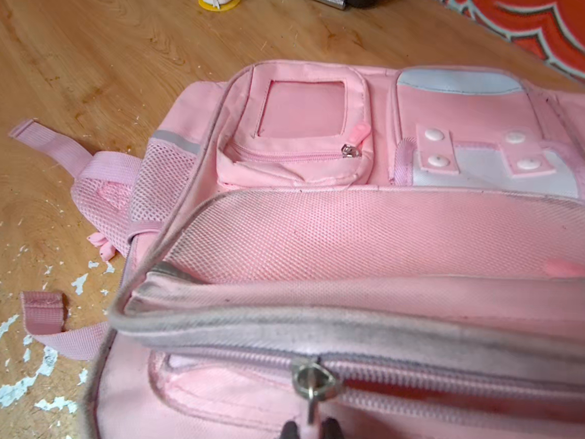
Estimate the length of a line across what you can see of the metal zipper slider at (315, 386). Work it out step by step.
Real size ≈ 1.2 cm
Edge pixels: (298, 394), (337, 378)
Size in pixels = √((337 − 298)² + (394 − 378)²) = 42 px
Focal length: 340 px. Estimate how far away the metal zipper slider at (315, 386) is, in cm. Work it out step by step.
Depth = focal length × real size / size in pixels = 340 × 1.2 / 42 = 9.7 cm
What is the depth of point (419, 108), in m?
0.28
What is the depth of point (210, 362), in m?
0.12
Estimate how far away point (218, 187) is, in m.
0.23
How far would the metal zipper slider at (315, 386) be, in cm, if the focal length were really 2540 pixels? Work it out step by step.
Depth = focal length × real size / size in pixels = 2540 × 1.2 / 42 = 72.6 cm
